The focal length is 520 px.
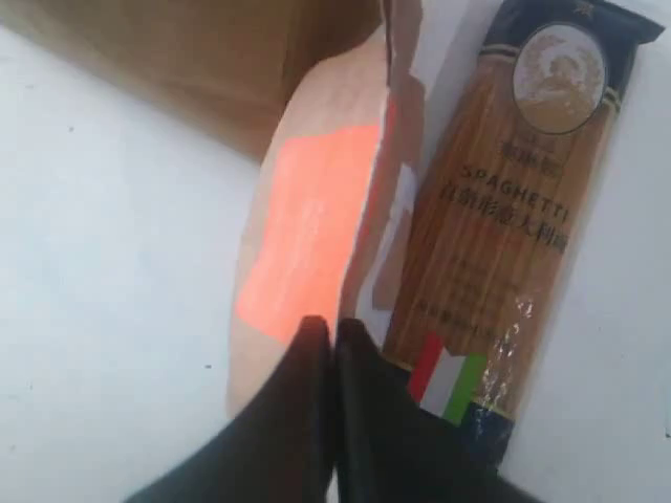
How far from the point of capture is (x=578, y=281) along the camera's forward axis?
0.286 m

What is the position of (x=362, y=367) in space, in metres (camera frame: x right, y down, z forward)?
(0.005, 0.025, 0.094)

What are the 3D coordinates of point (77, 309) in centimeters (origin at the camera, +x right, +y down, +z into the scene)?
(-13.2, 4.1, 26.8)

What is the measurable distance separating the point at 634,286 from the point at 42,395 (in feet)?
1.033

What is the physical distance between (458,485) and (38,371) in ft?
0.851

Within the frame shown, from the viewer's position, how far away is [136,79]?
26.3 centimetres

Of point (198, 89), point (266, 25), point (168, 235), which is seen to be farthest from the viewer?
point (168, 235)

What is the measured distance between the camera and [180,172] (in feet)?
0.951

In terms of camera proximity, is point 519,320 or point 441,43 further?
point 441,43

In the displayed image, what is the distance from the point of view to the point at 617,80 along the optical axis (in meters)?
0.293

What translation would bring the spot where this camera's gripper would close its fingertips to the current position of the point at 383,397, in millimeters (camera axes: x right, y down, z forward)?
(9, -4, -36)

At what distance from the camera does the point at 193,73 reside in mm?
218

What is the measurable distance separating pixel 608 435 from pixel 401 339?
12.1 cm

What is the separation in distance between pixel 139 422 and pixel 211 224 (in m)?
0.105

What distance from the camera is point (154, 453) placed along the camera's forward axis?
9.98 inches

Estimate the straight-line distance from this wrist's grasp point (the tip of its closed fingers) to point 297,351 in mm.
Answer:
23

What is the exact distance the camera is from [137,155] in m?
0.291

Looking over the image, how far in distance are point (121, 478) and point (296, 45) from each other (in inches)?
8.47

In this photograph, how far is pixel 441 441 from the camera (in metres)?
0.074

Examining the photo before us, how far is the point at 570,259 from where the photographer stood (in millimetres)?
289

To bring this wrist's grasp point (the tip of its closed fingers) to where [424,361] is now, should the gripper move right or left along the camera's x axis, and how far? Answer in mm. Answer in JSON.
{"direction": "right", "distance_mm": 44}

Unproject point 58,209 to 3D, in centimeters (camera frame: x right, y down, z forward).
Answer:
(-14.9, -1.1, 28.1)

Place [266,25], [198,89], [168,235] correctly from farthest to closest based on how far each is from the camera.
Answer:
[168,235] > [198,89] > [266,25]

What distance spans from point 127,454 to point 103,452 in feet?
0.038

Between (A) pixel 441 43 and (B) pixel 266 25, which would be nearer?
(B) pixel 266 25

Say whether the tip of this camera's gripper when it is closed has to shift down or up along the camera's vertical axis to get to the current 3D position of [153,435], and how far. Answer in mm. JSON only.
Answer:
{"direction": "down", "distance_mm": 69}
